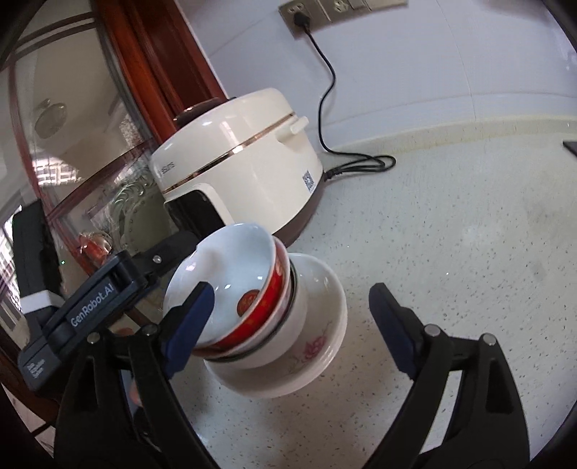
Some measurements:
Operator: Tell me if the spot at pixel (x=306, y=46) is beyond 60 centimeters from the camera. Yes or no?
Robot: no
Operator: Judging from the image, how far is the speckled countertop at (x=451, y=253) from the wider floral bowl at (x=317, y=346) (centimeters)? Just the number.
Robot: 16.7
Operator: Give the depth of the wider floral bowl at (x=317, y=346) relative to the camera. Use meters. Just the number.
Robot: 0.153
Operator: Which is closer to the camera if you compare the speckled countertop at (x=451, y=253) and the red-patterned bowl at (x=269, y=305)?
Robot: red-patterned bowl
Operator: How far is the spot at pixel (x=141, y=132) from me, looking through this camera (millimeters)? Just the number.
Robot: 408
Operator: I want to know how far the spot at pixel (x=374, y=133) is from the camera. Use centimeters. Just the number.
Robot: 41.8
